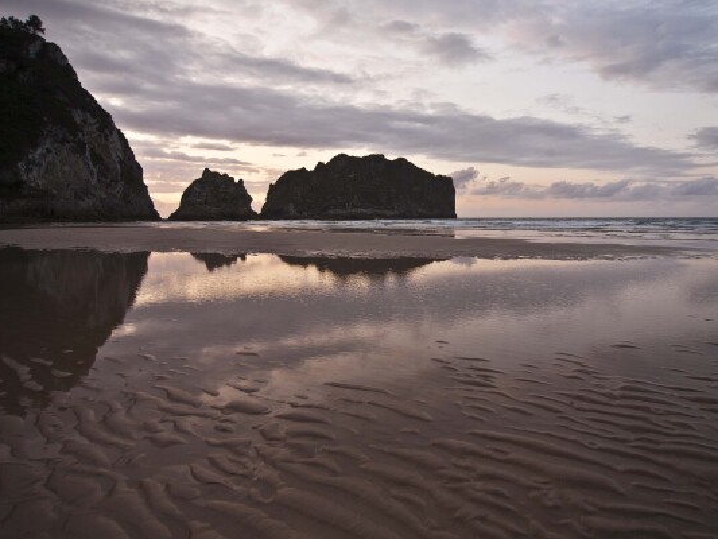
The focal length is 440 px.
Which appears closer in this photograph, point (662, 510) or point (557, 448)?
point (662, 510)

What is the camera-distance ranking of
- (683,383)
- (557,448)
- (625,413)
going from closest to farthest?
(557,448)
(625,413)
(683,383)

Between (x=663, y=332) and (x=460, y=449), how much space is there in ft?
20.6

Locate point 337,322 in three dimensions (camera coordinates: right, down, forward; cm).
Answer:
(-42, 107, 879)

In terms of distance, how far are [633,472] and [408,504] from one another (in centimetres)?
202

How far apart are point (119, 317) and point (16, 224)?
56.7 meters

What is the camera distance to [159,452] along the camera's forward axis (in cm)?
403

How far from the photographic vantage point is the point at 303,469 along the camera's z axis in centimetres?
373

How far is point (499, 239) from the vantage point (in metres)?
36.4

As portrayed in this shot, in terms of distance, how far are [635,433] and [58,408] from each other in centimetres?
612

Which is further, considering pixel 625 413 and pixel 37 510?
pixel 625 413

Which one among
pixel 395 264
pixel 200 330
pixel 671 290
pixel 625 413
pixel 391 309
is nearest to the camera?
pixel 625 413

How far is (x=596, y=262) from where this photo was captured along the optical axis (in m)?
19.4

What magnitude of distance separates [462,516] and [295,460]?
151 centimetres

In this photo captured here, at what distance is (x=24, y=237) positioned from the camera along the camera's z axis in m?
29.4

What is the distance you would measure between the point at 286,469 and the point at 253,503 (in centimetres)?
48

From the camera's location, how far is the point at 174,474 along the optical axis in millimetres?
3658

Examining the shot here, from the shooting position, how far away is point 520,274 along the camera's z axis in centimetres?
1557

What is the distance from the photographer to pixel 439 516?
313 cm

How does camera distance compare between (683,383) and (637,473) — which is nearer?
(637,473)

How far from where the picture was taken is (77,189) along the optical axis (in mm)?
69796

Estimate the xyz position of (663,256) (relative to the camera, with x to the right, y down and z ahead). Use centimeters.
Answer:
(1565, -65, 2183)

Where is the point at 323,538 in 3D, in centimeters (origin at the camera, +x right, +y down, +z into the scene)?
(-23, 181, 294)
